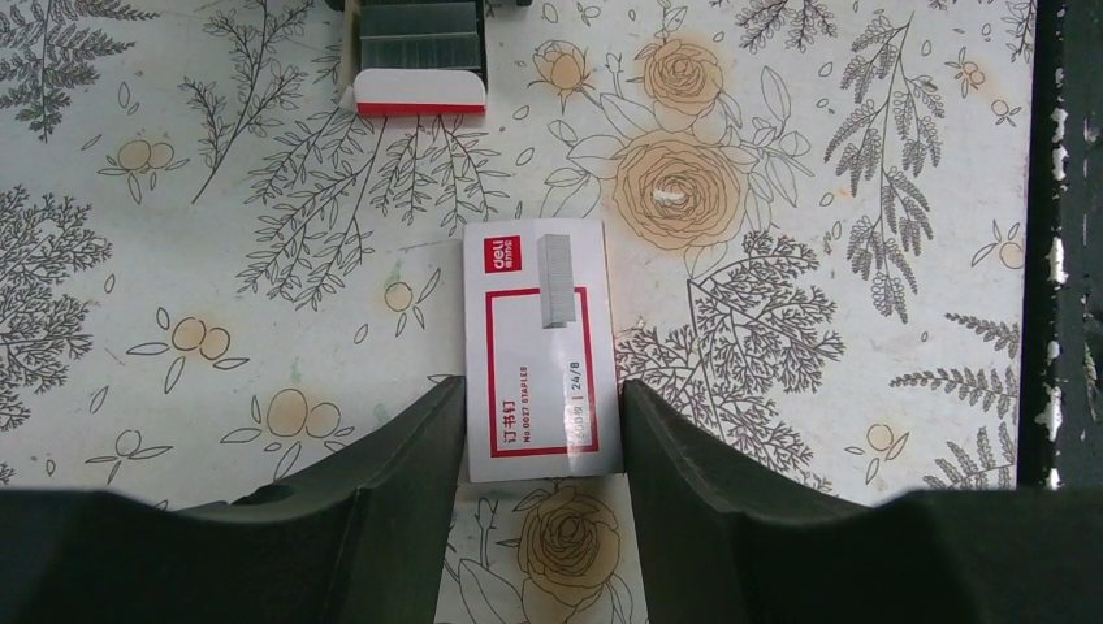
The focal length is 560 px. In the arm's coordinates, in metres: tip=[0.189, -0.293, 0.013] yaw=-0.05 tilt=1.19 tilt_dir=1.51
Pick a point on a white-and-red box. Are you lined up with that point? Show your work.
White-and-red box: pixel (541, 371)
Spot straight below the gripper: (545, 388)
Gap right in the image ≈ -0.001 m
Gap up in the image ≈ 0.002 m
Image right, in the arm's axes = (cos(yaw), sin(yaw)) = (cos(-0.05), sin(-0.05)) = (0.999, -0.050)
Image up, in the arm's axes = (-sin(yaw), cos(yaw)) = (0.050, 0.999)
Move = gap right · image right + gap up · image up = -0.001 · (0.999, -0.050) + 0.002 · (0.050, 0.999) = (-0.001, 0.002) m
Target = tip + move = (0.189, -0.293) + (-0.001, 0.002) = (0.188, -0.291) m
Distance to move = √((-0.001)² + 0.002²) = 0.002 m
Lined up (within 0.02 m)? 0.002 < 0.02, so yes
